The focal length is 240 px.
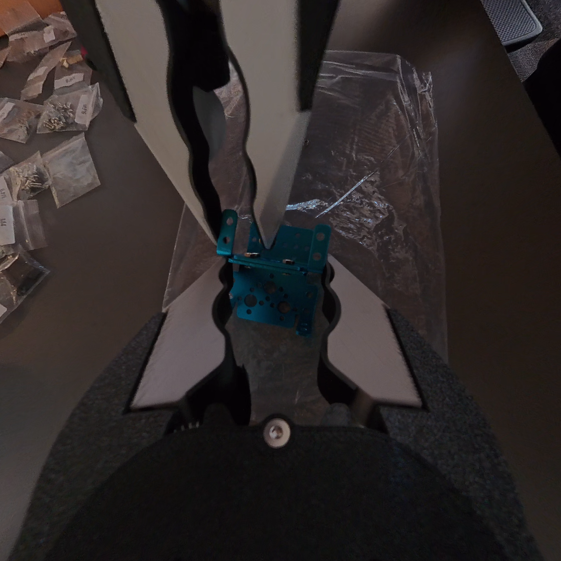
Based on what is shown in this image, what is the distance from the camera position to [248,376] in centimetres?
14.1

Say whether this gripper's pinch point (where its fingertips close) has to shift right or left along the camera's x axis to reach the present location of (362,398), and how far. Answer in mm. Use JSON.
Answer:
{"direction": "right", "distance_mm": 22}

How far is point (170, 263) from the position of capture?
0.539ft

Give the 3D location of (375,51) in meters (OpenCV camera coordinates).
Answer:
(0.077, -0.185, 0.190)

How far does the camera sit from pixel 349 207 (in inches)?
6.33

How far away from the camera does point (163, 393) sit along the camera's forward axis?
0.063 metres

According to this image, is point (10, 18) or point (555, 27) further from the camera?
point (555, 27)

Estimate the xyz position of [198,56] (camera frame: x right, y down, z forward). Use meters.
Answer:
(-0.033, -0.091, 0.095)

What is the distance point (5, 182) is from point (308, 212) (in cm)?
25.2

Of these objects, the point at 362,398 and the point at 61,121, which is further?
the point at 61,121

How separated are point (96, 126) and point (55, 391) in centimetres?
21.0

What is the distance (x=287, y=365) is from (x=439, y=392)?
0.291 ft

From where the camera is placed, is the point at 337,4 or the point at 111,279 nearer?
the point at 337,4

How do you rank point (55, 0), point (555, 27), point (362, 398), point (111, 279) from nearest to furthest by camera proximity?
point (362, 398)
point (111, 279)
point (55, 0)
point (555, 27)

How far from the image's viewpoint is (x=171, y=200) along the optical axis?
177 millimetres

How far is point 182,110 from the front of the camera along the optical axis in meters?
0.095

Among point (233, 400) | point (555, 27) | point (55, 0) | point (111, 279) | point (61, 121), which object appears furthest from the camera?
point (555, 27)

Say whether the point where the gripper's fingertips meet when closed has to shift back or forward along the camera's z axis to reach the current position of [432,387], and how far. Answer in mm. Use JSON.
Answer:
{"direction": "back", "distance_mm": 88}

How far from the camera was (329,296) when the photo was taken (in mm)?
104

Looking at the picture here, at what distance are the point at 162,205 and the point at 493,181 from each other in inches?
9.06

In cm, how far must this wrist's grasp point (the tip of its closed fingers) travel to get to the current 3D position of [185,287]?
6.7

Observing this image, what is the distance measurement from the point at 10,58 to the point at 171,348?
1.179ft

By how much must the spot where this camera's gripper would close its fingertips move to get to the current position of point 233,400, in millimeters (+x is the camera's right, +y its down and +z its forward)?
(-28, 85, -14)

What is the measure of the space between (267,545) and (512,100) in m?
0.273

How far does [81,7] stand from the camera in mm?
79

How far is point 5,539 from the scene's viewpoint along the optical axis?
133 millimetres

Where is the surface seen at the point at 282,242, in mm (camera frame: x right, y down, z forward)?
(1, -24, 146)
